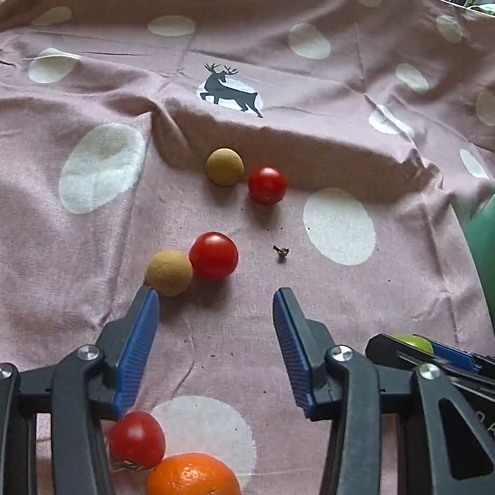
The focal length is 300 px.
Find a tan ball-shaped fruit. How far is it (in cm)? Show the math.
Position in the image: (169, 272)
Edges: (144, 279), (192, 267)
Apparent span = √((192 − 144)² + (279 − 267)²) = 49 px
Real span ≈ 2.7 cm
Depth = focal length × real span ÷ apparent span = 300 × 2.7 ÷ 49 = 16.5 cm
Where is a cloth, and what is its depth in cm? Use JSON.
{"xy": [22, 217], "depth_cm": 16.9}
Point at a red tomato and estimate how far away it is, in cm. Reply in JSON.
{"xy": [214, 255], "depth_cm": 16.9}
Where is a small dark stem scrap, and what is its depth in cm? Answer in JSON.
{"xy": [281, 251], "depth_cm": 20.0}
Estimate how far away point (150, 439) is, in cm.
10.7
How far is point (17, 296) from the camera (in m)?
0.143
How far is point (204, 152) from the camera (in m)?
0.224
